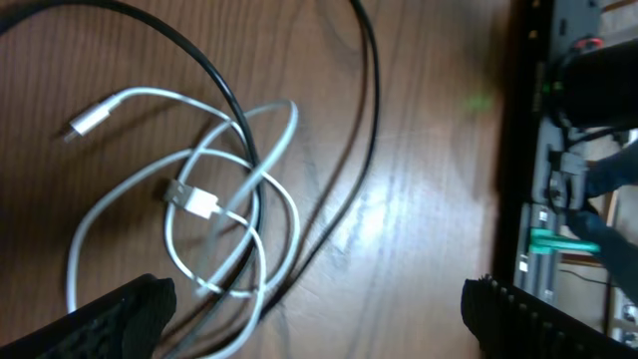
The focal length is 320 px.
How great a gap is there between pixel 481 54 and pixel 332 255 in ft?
0.715

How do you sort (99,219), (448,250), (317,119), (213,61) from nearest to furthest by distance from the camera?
(99,219) < (213,61) < (317,119) < (448,250)

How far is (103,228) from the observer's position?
0.168 m

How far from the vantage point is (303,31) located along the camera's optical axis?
0.698 ft

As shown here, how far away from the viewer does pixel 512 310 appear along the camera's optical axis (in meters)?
0.074

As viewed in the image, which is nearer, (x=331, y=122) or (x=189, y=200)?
(x=189, y=200)

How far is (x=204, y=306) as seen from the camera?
19.0 cm

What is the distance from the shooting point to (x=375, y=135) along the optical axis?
236mm

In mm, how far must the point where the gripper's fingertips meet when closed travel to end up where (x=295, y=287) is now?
125

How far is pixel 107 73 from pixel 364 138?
159 mm

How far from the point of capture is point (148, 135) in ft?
0.576

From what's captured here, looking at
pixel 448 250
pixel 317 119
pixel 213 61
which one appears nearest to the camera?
pixel 213 61

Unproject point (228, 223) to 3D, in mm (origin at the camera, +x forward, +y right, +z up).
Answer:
(195, -56, -26)

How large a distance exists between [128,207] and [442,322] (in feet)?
0.817

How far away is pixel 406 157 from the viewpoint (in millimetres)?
250

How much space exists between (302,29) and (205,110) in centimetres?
8.4

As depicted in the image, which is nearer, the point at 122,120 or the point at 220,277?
the point at 122,120

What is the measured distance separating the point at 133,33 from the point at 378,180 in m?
0.177

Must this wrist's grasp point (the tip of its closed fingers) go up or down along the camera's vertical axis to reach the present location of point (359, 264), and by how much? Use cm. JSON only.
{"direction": "down", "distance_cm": 2.8}

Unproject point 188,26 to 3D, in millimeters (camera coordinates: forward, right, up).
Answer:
(183, -76, 88)

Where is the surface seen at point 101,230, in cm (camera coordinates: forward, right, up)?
(16.8, -11.5, -2.7)

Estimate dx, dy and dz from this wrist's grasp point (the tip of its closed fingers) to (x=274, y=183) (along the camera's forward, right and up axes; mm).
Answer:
(109, -29, 31)

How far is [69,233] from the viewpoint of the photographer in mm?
162

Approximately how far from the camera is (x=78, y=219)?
16.4 centimetres

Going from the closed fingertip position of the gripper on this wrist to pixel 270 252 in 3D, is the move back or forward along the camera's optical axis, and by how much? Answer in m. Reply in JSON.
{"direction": "forward", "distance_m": 0.111}

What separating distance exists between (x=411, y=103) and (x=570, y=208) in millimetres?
184

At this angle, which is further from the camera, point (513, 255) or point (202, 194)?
point (513, 255)
